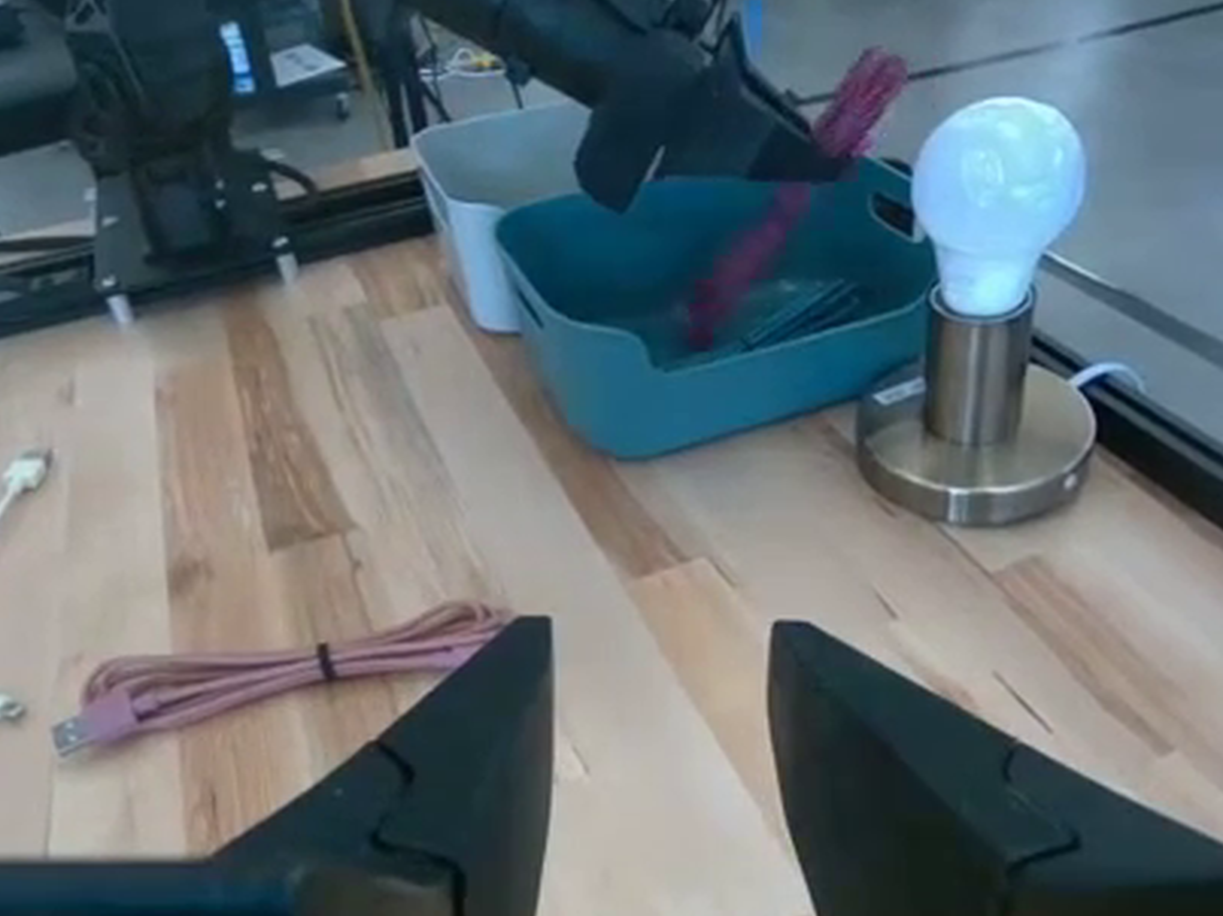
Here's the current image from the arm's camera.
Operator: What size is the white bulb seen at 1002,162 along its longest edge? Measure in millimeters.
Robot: around 77 millimeters
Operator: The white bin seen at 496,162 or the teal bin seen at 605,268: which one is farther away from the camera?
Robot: the white bin
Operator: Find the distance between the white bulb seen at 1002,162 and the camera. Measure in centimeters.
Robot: around 33.7 centimeters
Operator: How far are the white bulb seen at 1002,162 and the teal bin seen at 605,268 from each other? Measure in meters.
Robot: around 0.230 meters
